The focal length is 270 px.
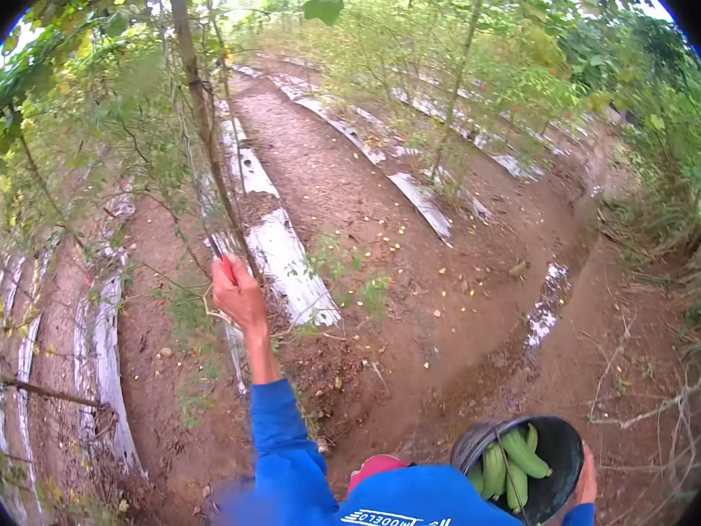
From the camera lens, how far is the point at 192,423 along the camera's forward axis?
108.2 cm

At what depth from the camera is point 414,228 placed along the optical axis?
1883 millimetres

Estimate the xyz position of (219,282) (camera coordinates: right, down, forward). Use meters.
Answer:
(-0.201, 0.028, 0.377)

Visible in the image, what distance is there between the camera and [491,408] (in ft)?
3.938

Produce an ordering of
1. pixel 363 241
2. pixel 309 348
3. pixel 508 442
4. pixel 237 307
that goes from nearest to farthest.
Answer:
pixel 237 307 < pixel 508 442 < pixel 309 348 < pixel 363 241

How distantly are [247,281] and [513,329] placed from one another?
1710 millimetres

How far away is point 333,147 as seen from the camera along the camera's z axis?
261.9 centimetres

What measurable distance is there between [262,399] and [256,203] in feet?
5.739

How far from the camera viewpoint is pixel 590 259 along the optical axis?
78.31 inches

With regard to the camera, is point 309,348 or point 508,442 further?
point 309,348

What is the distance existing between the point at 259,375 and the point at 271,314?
1.028 metres

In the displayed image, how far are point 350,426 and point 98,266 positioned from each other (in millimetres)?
2364

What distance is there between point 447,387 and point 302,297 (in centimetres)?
95.6

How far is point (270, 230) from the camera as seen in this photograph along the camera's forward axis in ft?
5.767

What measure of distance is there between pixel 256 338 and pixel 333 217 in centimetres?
169.2

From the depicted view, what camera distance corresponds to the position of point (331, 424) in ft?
3.520

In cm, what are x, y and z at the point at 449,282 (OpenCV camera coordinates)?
(61.4, 11.9, 158.2)

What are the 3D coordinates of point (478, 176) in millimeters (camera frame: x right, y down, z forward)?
(1262, -861, 2357)

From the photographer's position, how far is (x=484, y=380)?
1.308 metres

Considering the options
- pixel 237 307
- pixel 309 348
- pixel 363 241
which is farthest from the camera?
pixel 363 241

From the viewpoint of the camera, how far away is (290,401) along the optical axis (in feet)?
1.279

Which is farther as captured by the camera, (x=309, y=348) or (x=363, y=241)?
(x=363, y=241)

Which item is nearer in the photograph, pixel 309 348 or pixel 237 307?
pixel 237 307
